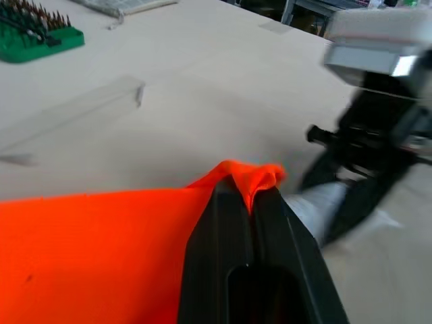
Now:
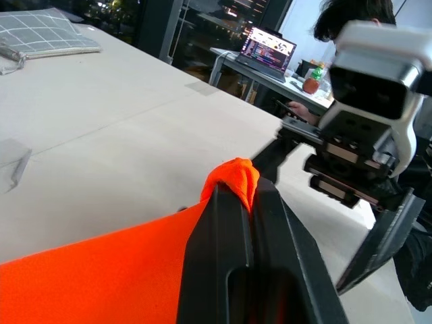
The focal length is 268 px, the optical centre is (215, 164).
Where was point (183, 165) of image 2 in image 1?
[263, 93]
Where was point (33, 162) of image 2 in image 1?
[147, 90]
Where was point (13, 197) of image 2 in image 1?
[140, 113]
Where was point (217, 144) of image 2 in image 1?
[293, 76]
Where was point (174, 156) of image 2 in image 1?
[255, 86]
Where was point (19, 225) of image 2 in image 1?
[148, 130]
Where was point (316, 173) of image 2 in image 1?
moved
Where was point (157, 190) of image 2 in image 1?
[243, 111]
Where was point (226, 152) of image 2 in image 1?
[303, 83]
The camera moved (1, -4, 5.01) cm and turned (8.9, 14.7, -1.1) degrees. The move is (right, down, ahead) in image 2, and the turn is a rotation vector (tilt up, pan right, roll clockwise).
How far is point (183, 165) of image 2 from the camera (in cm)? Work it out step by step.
In image 1: (263, 93)
Lens distortion: small
Without the rotation = (263, 93) rotated by (-8.9, -14.7, 1.1) degrees = (194, 137)
Disparity in y = 137 - 165 = -28 px
Pixels from centre = 137 - 164 = -27 px
Depth = (focal length * move down - pixels from centre * move ahead) / disparity = (268 * (-4) - (-27) * 5.01) / (-28) = (-1072 - (-135.27)) / (-28) = -936.73 / (-28) = 33.5 cm
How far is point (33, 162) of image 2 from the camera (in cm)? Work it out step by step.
In image 1: (147, 90)
Lens distortion: small
Without the rotation = (147, 90) rotated by (-8.9, -14.7, 1.1) degrees = (72, 126)
Disparity in x = 72 - 33 = 39 px
Pixels from centre = 72 - 215 = -143 px
Depth = (focal length * move right - pixels from centre * move ahead) / disparity = (268 * 1 - (-143) * 5.01) / 39 = (268 - (-716.43)) / 39 = 984.43 / 39 = 25.2 cm
